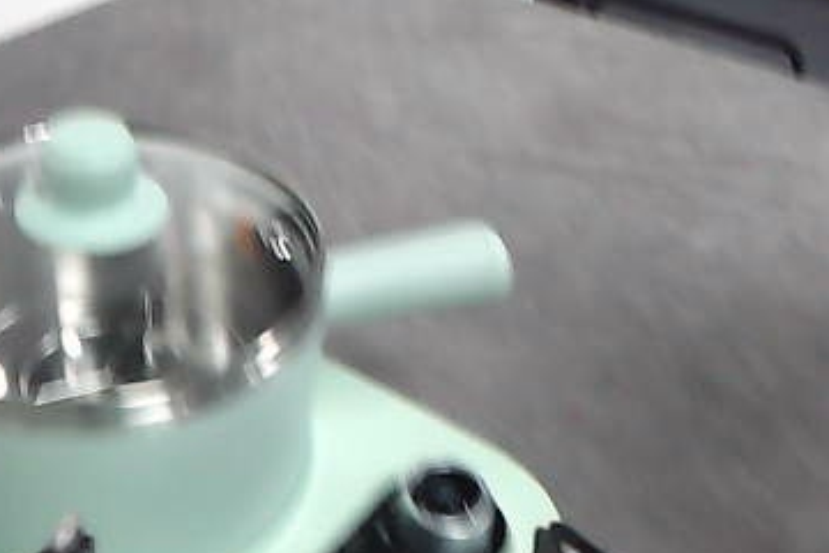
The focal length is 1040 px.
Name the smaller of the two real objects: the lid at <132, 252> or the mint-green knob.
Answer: mint-green knob
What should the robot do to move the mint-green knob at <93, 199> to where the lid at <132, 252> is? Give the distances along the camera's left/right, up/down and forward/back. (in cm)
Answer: 1.0 right, 1.6 down and 1.1 forward
